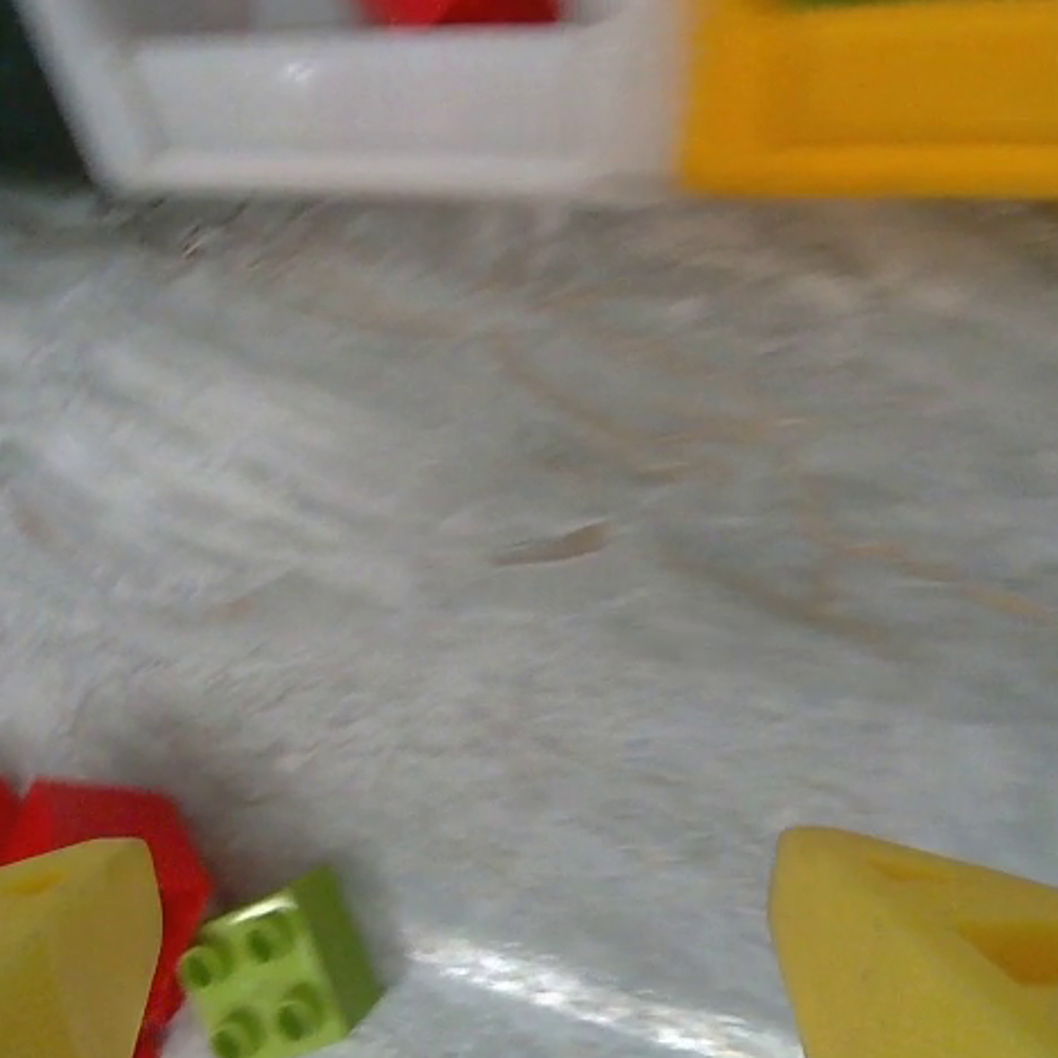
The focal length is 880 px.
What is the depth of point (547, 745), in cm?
18.5
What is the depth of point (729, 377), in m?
0.18
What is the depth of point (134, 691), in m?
0.22
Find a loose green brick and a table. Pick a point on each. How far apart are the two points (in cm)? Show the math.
Loose green brick: pixel (276, 966), depth ≈ 18.1 cm
Table: pixel (519, 612), depth ≈ 18.8 cm
Gap in the image plane ≈ 8.9 cm
Depth gap = 18.8 - 18.1 = 0.7 cm
Straight-line distance = √(gap in the image plane² + depth gap²) = √(8.9² + 0.7²) = 8.9 cm
